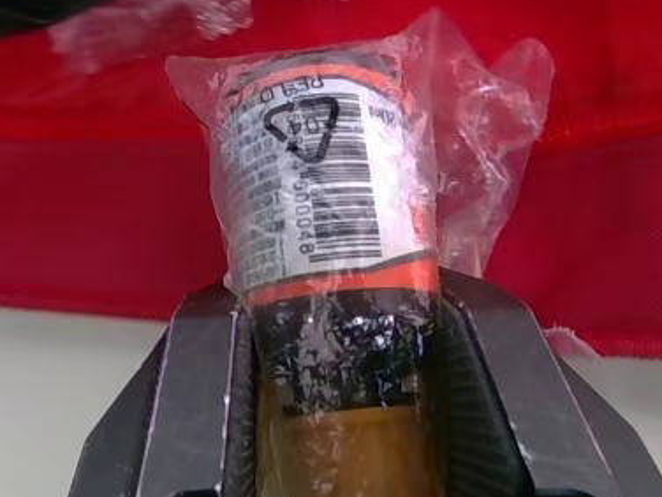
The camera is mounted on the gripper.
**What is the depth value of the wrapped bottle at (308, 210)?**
82 millimeters.

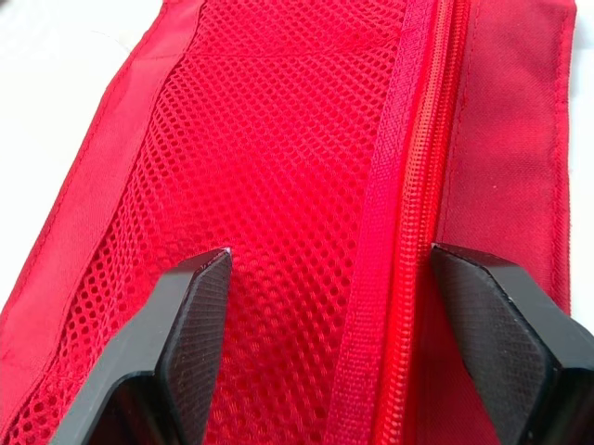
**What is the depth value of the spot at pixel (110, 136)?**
158 millimeters.

